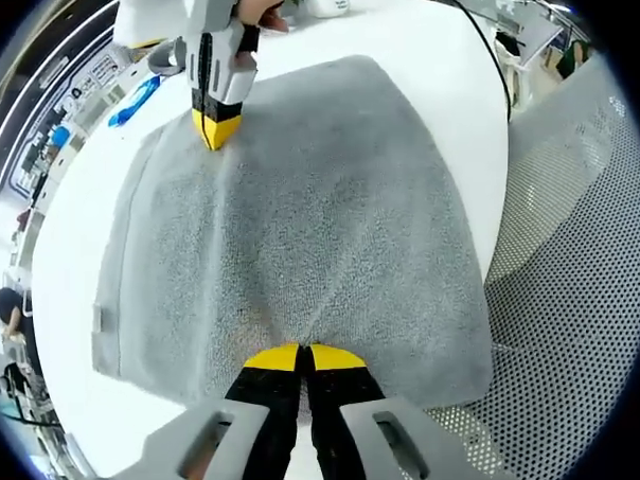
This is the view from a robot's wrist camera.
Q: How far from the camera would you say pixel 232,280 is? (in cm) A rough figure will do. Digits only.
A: 13
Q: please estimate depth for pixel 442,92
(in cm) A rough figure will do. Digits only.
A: 19
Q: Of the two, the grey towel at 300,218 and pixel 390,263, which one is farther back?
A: grey towel at 300,218
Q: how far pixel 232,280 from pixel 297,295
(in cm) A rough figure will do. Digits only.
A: 4
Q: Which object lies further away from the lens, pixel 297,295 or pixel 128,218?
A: pixel 128,218
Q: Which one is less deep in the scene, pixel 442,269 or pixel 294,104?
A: pixel 442,269
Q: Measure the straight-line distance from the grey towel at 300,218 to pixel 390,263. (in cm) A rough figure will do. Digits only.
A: 6
